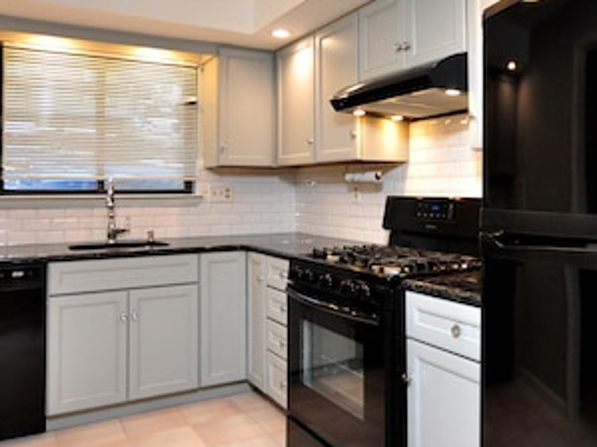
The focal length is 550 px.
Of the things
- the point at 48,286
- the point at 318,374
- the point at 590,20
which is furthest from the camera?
the point at 48,286

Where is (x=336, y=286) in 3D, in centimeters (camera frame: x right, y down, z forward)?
(17, 26, 236)

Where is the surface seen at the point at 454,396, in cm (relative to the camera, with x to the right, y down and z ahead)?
(53, 57, 187)

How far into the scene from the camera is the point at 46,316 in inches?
119

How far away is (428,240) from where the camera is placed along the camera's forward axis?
283 cm

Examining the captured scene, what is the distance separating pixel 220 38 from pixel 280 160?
898mm

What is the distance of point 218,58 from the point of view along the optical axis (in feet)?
12.1

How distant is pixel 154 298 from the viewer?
3.24 meters

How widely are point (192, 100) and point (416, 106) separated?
1912 millimetres

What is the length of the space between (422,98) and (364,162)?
35.5 inches

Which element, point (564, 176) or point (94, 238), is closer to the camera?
point (564, 176)

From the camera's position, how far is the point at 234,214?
4.09 metres

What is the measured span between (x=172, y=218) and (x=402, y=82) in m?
2.15

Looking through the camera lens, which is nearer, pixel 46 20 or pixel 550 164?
pixel 550 164

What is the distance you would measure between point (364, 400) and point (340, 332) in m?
0.29

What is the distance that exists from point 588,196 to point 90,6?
2.85 meters

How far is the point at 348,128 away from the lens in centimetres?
302

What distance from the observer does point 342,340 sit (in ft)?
7.71

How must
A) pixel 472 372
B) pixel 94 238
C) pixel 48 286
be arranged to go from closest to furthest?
1. pixel 472 372
2. pixel 48 286
3. pixel 94 238

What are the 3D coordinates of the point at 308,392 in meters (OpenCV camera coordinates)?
(0.06, 0.76, 2.59)

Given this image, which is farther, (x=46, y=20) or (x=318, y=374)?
(x=46, y=20)

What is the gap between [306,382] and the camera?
261 cm

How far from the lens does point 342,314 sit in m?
2.30
